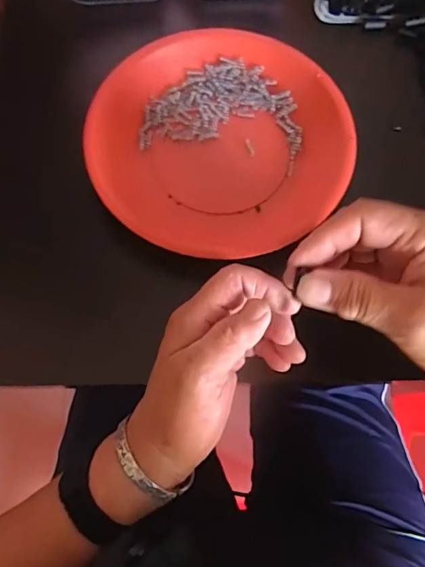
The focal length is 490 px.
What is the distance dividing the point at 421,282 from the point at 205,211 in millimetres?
182

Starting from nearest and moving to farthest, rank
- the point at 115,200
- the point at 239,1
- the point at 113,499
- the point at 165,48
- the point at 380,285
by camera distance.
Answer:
the point at 380,285 < the point at 113,499 < the point at 115,200 < the point at 165,48 < the point at 239,1

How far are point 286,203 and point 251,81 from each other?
114mm

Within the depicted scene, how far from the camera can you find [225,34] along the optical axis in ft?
1.294

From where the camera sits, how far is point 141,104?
0.388 m

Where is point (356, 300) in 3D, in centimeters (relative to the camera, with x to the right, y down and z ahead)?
(7.0, 0.8, 23.5)

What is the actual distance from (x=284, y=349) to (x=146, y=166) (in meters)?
0.177

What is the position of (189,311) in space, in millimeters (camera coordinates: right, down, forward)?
(-13, 16, 271)

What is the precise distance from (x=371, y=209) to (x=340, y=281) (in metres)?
0.038

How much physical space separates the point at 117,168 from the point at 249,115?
115 millimetres

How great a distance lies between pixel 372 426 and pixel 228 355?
31.0 centimetres

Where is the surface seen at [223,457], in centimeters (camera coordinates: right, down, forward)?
(1.3, 19.7, 55.5)

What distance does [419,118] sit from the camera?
0.397 m

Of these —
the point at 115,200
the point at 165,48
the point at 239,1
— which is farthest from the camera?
the point at 239,1

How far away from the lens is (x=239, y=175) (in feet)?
1.244

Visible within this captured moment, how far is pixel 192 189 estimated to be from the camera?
1.231ft

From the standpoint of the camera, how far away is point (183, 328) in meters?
0.265

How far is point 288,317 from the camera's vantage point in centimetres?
28.9

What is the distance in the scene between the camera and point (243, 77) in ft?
1.308

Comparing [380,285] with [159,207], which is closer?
[380,285]

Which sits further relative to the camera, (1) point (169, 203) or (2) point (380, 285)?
(1) point (169, 203)

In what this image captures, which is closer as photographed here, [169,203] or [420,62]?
[169,203]

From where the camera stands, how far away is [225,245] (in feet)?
1.138
